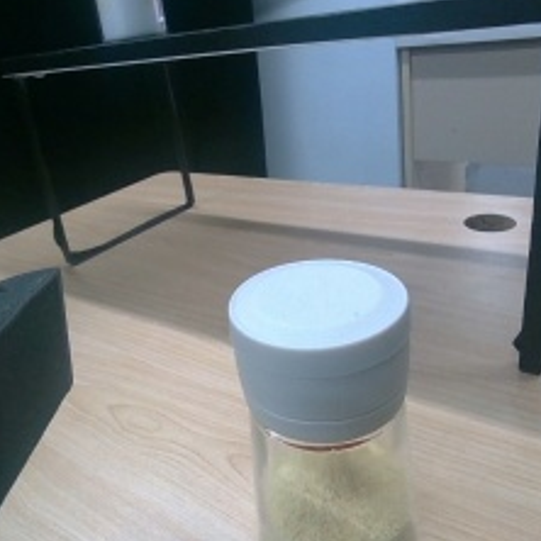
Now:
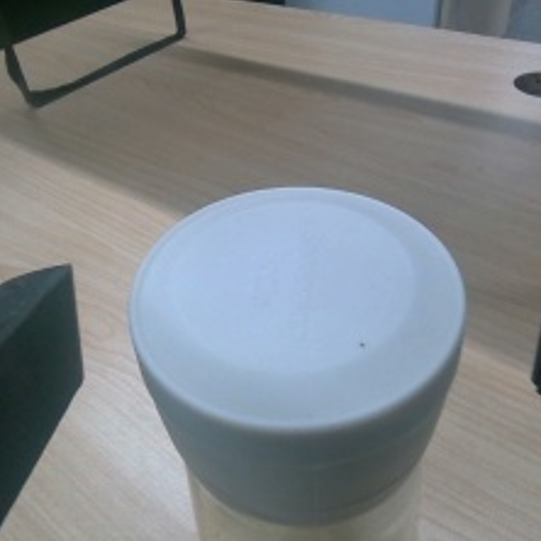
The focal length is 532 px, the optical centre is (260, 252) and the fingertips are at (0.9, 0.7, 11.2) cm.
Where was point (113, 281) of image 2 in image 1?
[156, 389]
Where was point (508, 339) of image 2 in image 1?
[480, 404]
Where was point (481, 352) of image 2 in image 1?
[461, 414]
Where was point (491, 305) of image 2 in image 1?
[463, 381]
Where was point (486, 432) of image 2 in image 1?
[470, 470]
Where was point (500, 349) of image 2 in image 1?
[475, 412]
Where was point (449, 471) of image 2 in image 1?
[443, 500]
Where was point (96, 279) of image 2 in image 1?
[141, 388]
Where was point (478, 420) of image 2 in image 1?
[463, 462]
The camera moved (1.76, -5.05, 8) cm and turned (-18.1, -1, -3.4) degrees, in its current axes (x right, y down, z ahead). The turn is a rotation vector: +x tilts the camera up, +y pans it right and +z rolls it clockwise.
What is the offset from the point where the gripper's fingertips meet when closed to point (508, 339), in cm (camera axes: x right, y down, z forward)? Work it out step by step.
Same point in image 1: (480, 404)
Lens distortion: small
With the camera's turn undone = (480, 404) rotated by (18.1, 1, 3.4) degrees = (477, 245)
Parallax in y = 245 − 339 = -94 px
Pixels from centre = 245 − 252 = -7 px
Depth = (focal length × move down − pixels from centre × move ahead) ÷ parallax = (532 × (-5.05) − (-7) × 8) ÷ (-94) = (-2686.6 − (-56)) ÷ (-94) = -2630.6 ÷ (-94) = 28.0 cm
Right of the camera = (x − centre x) × depth ÷ focal length = (508 − 260) × 28.0 ÷ 532 = 13.1 cm
Down from the camera = (y − centre y) × depth ÷ focal length = (339 − 252) × 28.0 ÷ 532 = 4.6 cm
From the fingertips = (right, down, depth) − fingertips = (13.1, 4.6, 28.0) − (0.9, 0.7, 11.2) = (12.2, 3.9, 16.8) cm
If I closed now, would that point be between the fingertips? no
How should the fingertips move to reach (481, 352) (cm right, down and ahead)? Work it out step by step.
Same point in image 1: (461, 414)
Lens distortion: small
With the camera's turn undone = (461, 414) rotated by (18.1, 1, 3.4) degrees = (457, 253)
Parallax in y = 253 − 352 = -99 px
Pixels from centre = 253 − 252 = 1 px
Depth = (focal length × move down − pixels from centre × move ahead) ÷ parallax = (532 × (-5.05) − 1 × 8) ÷ (-99) = (-2686.6 − 8) ÷ (-99) = -2694.6 ÷ (-99) = 27.2 cm
Right of the camera = (x − centre x) × depth ÷ focal length = (481 − 260) × 27.2 ÷ 532 = 11.3 cm
Down from the camera = (y − centre y) × depth ÷ focal length = (352 − 252) × 27.2 ÷ 532 = 5.1 cm
From the fingertips = (right, down, depth) − fingertips = (11.3, 5.1, 27.2) − (0.9, 0.7, 11.2) = (10.4, 4.4, 16.0) cm
If I closed now, would that point be between the fingertips? no
